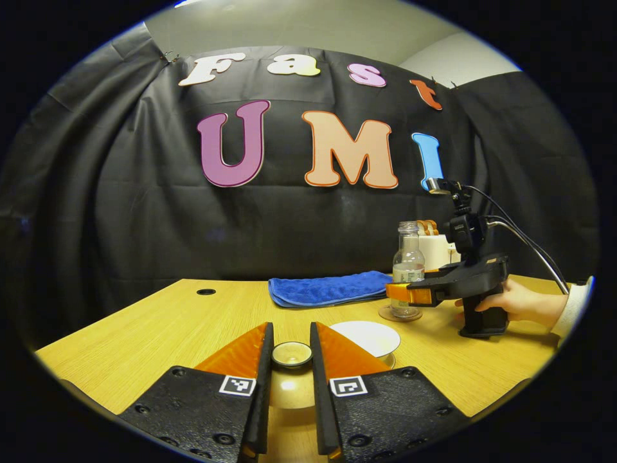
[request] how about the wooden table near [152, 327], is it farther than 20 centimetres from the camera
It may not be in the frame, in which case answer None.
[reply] Yes
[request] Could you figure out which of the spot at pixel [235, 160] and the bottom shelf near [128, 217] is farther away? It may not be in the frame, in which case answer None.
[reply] None
